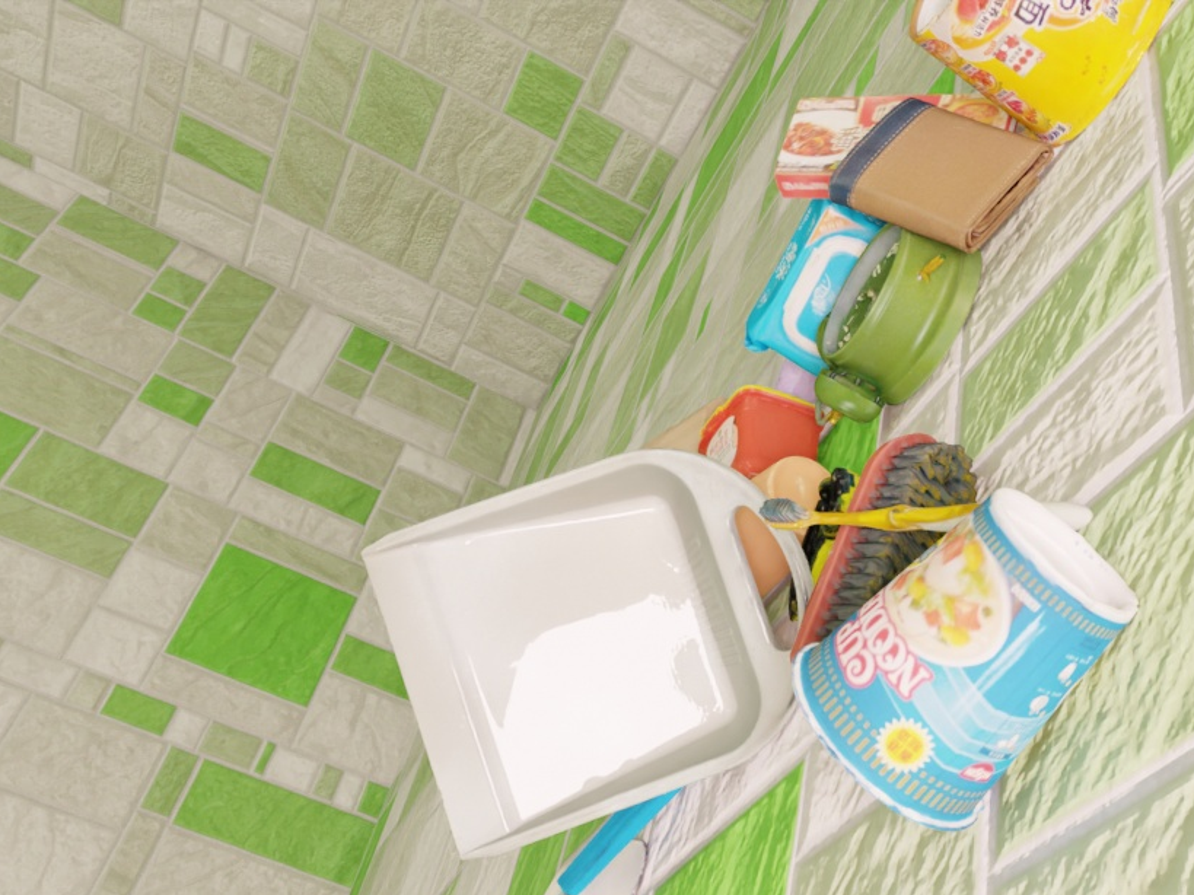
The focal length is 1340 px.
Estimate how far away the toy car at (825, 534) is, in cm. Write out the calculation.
Edge pixels: (844, 467), (809, 565)
Actual size across the line of sight ~ 6.4 cm
Apparent size = sqrt((844 - 809)**2 + (565 - 467)**2) = 104 px
Distance = focal length * actual size / apparent size = 1340 * 6.4 / 104 = 82.5 cm
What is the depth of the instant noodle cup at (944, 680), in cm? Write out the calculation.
Edge pixels: (846, 770), (1103, 558)
Actual size across the line of sight ~ 13.1 cm
Apparent size = sqrt((1103 - 846)**2 + (770 - 558)**2) = 333 px
Distance = focal length * actual size / apparent size = 1340 * 13.1 / 333 = 52.7 cm
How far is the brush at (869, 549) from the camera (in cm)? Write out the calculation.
Edge pixels: (791, 652), (975, 474)
Actual size across the line of sight ~ 13.1 cm
Apparent size = sqrt((975 - 791)**2 + (652 - 474)**2) = 256 px
Distance = focal length * actual size / apparent size = 1340 * 13.1 / 256 = 68.6 cm
